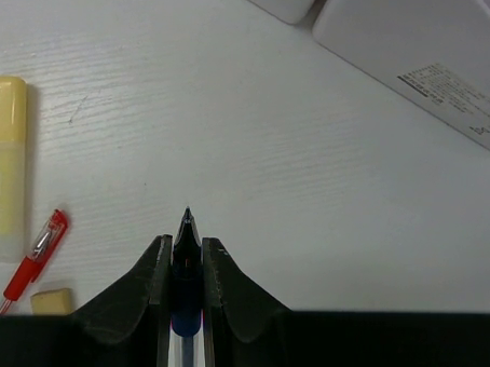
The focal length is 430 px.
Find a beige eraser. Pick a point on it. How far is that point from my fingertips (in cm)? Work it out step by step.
Where the fingertips would meet: pixel (186, 246), depth ≈ 14.9 cm
Beige eraser: pixel (52, 302), depth ≈ 26.6 cm
Forward = object depth - fingertip depth = 26.6 - 14.9 = 11.7 cm
Right of the fingertips ≈ -8.4 cm
Down from the fingertips ≈ 5.2 cm
Total distance = sqrt(forward^2 + right^2 + down^2) = sqrt(11.7^2 + (-8.4)^2 + 5.2^2) = 15.3 cm
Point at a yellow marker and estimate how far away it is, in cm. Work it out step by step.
Location: (8, 168)
Edge pixels: (7, 76), (7, 262)
Size in the image = 262 - 76 = 186 px
True size ≈ 11.8 cm
Distance = focal length * true size / size in the image = 430 * 11.8 / 186 = 27.3 cm
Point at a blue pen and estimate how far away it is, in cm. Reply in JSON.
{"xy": [187, 363], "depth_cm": 15.9}
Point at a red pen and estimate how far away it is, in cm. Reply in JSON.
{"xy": [37, 259], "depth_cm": 27.0}
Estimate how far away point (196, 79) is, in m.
0.273
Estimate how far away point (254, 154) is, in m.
0.270
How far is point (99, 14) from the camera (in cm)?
27.6
